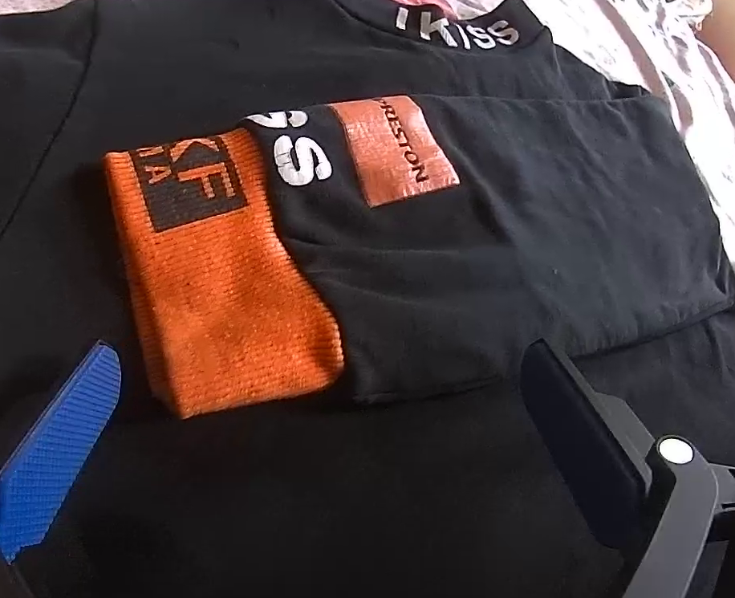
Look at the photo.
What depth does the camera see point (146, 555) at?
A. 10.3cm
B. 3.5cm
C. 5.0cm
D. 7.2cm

A

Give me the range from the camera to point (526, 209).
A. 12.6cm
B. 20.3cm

B

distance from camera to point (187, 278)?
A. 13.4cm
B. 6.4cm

A

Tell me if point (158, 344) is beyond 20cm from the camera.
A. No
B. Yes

A

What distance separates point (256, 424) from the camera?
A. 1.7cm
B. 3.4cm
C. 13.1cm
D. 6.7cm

C

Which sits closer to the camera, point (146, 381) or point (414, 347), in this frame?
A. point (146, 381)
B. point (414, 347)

A

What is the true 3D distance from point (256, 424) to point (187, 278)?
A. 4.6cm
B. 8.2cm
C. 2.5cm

A

